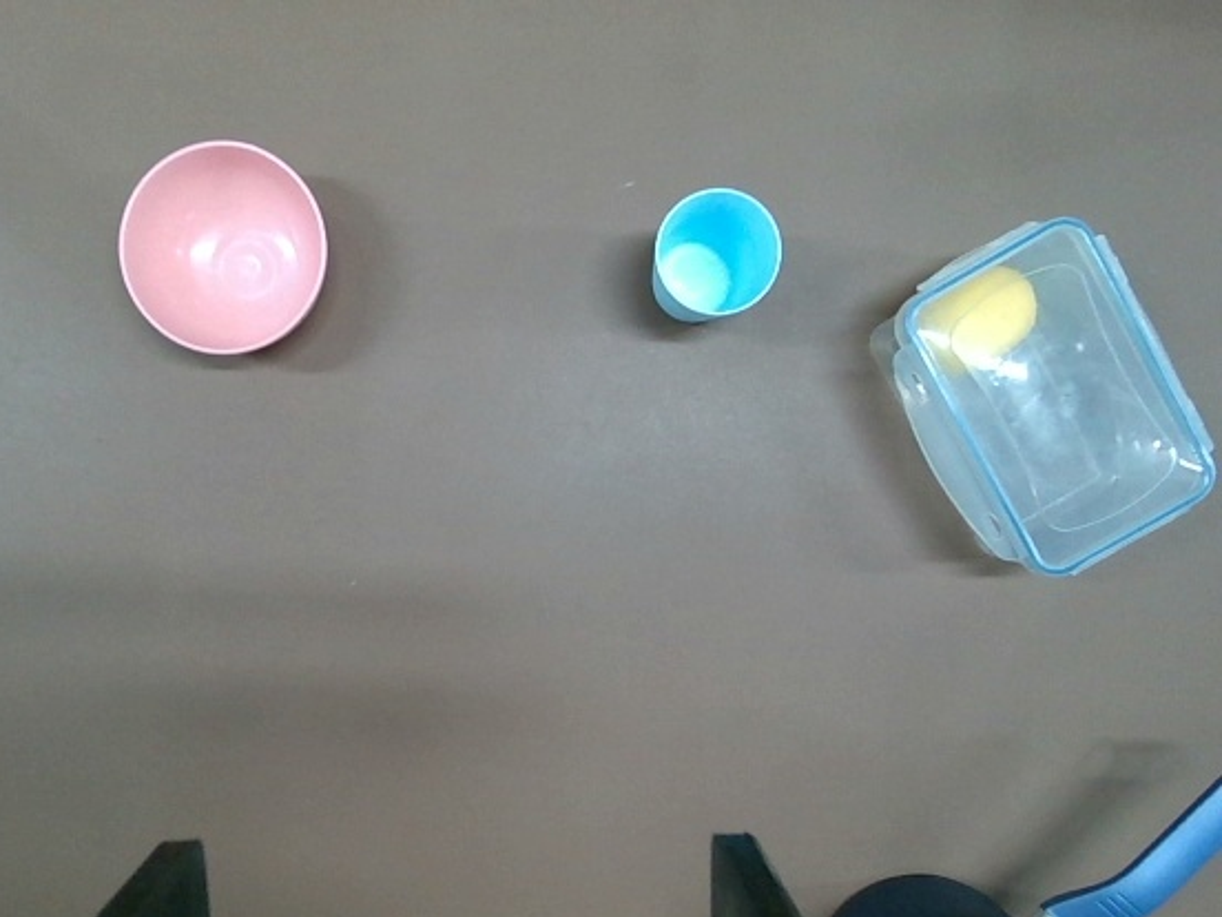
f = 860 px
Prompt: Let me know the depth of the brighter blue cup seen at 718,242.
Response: Roughly 57.5 centimetres from the viewpoint.

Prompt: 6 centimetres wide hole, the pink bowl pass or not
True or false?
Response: False.

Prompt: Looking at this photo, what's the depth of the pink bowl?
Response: Estimated at 57.5 centimetres.

